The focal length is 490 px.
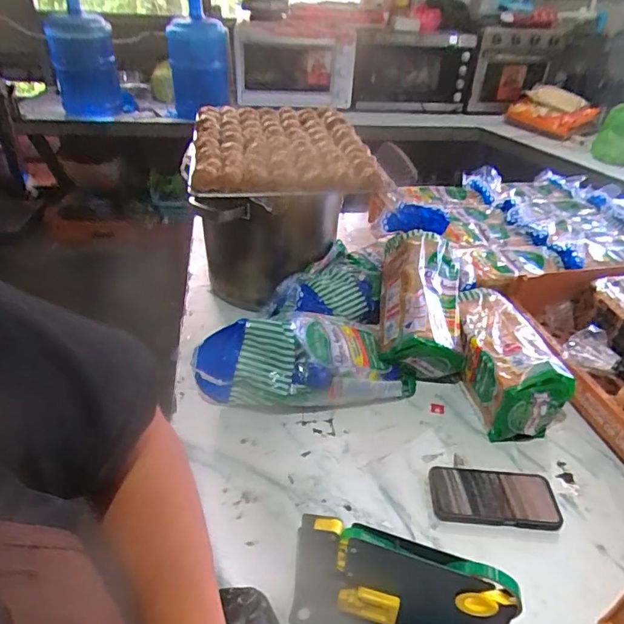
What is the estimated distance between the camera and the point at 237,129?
0.942 metres

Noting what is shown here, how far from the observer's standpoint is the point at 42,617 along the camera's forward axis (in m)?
0.203

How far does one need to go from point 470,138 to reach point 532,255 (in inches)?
66.67

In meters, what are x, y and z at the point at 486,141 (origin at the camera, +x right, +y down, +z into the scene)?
(0.941, -0.921, 2.623)

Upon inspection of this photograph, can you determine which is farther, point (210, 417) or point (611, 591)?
point (210, 417)

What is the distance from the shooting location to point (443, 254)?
90.7 cm

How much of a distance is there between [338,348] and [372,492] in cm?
22.7

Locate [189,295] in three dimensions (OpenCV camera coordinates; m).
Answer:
(-0.265, -0.036, 1.053)

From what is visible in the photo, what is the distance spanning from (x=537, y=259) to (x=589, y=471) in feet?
1.534

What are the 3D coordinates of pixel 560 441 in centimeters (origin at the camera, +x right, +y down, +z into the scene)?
(38.6, 20.2, 75.4)

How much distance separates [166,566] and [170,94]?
2.297 m

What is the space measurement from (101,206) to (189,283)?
5.967 feet

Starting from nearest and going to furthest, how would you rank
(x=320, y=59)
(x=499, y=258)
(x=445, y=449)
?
(x=445, y=449) → (x=499, y=258) → (x=320, y=59)

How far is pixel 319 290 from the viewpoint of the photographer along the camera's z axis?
890 mm

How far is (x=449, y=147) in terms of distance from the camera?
2496 millimetres

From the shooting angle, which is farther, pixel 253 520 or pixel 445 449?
pixel 445 449

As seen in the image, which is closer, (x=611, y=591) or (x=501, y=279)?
(x=611, y=591)

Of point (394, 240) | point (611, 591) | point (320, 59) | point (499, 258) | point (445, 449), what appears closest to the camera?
point (611, 591)

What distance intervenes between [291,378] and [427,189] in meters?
0.823

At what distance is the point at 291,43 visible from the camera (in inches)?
83.61

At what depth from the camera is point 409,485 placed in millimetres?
687

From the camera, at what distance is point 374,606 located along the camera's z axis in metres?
0.510

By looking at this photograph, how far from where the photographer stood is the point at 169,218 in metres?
2.476
